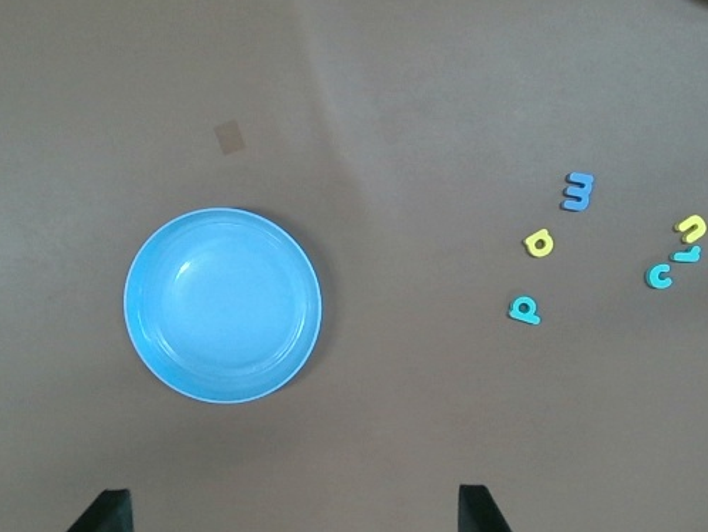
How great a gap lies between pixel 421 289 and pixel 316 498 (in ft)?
0.839

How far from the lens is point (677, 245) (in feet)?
1.877

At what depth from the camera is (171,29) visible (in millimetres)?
540

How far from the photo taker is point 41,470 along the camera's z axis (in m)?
0.581

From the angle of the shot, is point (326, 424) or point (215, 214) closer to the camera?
point (215, 214)

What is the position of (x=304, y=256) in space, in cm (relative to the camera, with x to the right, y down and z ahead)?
(-4.8, -0.9, 53.7)

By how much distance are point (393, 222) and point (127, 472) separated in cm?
39.5

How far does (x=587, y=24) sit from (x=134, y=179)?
47.3cm

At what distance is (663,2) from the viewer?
55.0 cm

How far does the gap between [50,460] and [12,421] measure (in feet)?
0.193

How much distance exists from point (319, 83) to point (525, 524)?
0.517 metres

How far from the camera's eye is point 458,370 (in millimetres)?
580

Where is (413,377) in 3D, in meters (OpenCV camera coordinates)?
(0.062, 0.118, 0.580)

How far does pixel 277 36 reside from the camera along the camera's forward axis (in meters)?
0.543

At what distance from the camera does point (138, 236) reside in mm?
559

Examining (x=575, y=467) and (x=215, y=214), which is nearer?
(x=215, y=214)

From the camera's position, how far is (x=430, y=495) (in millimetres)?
593

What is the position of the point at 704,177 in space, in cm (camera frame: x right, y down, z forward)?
(35.1, -8.9, 56.6)

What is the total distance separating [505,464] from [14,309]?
0.549 meters

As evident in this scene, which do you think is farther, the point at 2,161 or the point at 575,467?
the point at 575,467

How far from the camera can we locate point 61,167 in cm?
55.0
